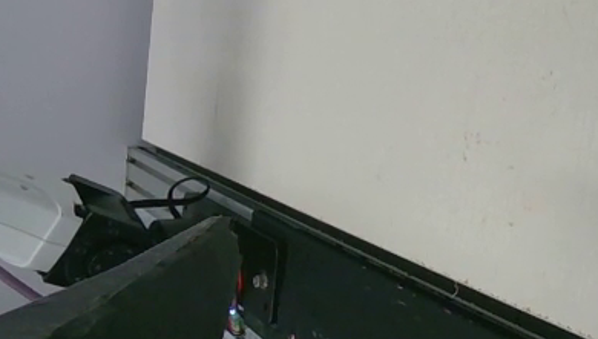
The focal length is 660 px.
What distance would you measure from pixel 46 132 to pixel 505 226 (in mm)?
636

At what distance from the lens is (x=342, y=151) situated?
469 millimetres

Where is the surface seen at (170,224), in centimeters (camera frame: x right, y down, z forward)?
(-10.7, 4.8, 61.7)

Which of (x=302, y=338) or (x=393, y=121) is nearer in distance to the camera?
(x=393, y=121)

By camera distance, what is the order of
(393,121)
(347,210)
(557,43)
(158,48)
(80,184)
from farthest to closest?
(158,48), (80,184), (347,210), (393,121), (557,43)

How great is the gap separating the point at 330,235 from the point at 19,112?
18.83 inches

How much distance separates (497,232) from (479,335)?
5.8cm

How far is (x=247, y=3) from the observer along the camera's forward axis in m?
0.60

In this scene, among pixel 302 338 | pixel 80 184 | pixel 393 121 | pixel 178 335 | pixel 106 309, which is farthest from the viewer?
pixel 80 184

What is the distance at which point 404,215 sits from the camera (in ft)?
1.34

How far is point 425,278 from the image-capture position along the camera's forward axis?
0.39 metres

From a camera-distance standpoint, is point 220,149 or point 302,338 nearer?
point 302,338

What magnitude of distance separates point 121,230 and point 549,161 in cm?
35.3

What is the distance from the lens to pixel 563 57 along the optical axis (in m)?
0.30

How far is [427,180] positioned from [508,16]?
110 mm

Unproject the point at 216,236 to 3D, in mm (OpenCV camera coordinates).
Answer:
(-16, 14, 141)

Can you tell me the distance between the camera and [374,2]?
43.5 centimetres

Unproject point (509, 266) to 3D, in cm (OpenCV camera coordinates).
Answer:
(10.9, 5.1, 33.2)

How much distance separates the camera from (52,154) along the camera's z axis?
0.84 metres

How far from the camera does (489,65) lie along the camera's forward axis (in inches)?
13.47

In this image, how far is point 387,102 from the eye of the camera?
0.42 metres

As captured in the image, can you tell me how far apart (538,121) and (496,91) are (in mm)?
35

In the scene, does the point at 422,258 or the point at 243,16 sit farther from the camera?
the point at 243,16
